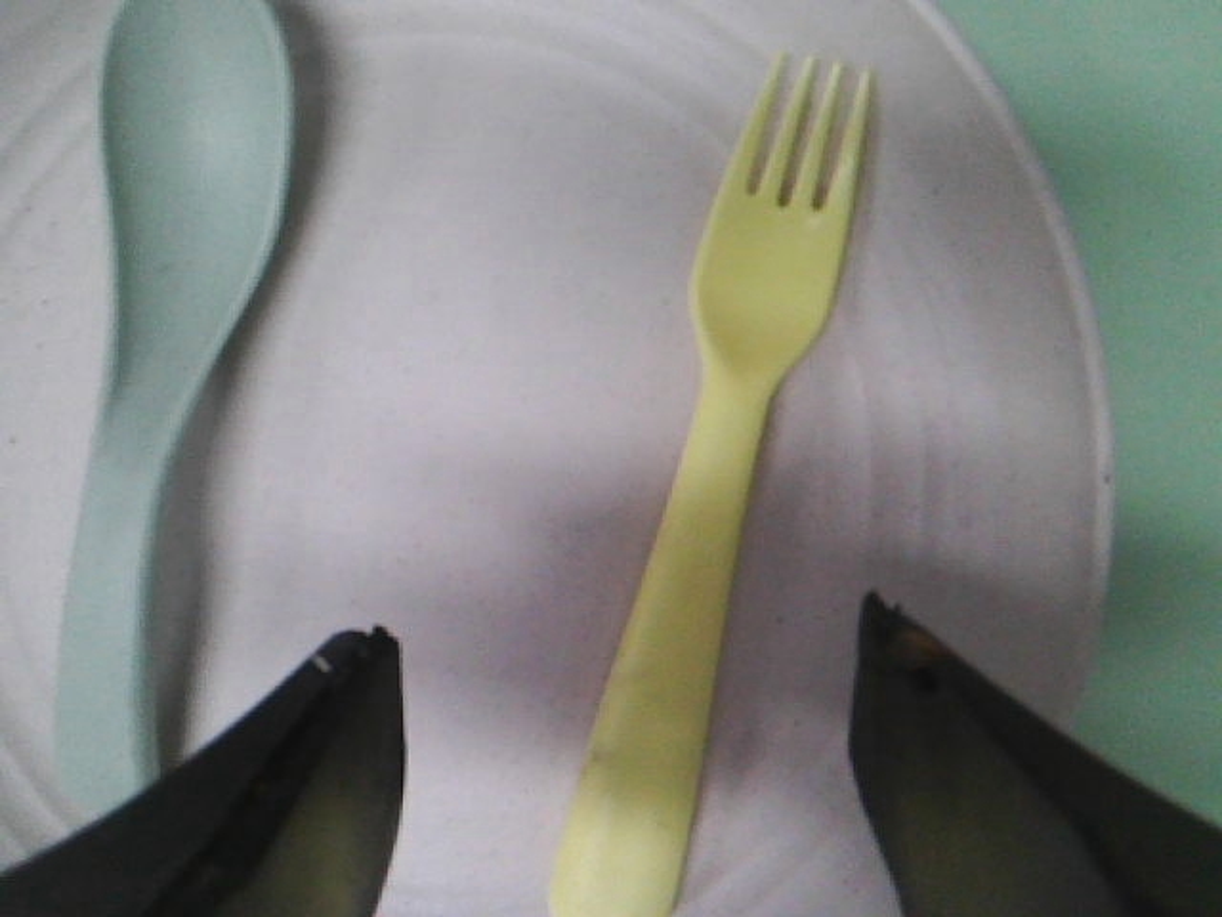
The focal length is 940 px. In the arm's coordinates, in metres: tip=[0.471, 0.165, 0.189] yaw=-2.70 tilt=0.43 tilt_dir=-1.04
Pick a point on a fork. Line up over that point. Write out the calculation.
Fork: pixel (716, 505)
Going straight down, the gripper lands at: (638, 633)
Gap right in the picture ≈ 0.015 m
Gap up in the picture ≈ 0.022 m
Picture right, in the arm's axes = (cos(yaw), sin(yaw)) = (cos(-2.70), sin(-2.70)) = (-0.904, -0.427)
Picture up, in the arm's axes = (-sin(yaw), cos(yaw)) = (0.427, -0.904)
Move = gap right · picture right + gap up · picture up = 0.015 · (-0.904, -0.427) + 0.022 · (0.427, -0.904) = (-0.004, -0.026) m
Target = tip + move = (0.471, 0.165) + (-0.004, -0.026) = (0.467, 0.139) m
Distance to move = √((-0.004)² + (-0.026)²) = 0.026 m
Lined up before moving (within 0.02 m)? 0.026 ≥ 0.02, so no
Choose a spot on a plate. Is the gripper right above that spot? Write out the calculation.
Plate: pixel (461, 383)
Going straight down, the gripper lands at: (638, 633)
Gap right in the picture ≈ -0.032 m
Gap up in the picture ≈ 0.046 m
Picture right, in the arm's axes = (cos(yaw), sin(yaw)) = (cos(-2.70), sin(-2.70)) = (-0.904, -0.427)
Picture up, in the arm's axes = (-sin(yaw), cos(yaw)) = (0.427, -0.904)
Move = gap right · picture right + gap up · picture up = -0.032 · (-0.904, -0.427) + 0.046 · (0.427, -0.904) = (0.049, -0.028) m
Target = tip + move = (0.471, 0.165) + (0.049, -0.028) = (0.520, 0.137) m
Distance to move = √(0.049² + (-0.028)²) = 0.056 m
Lined up (within 0.02 m)? 0.056 ≥ 0.02, so no
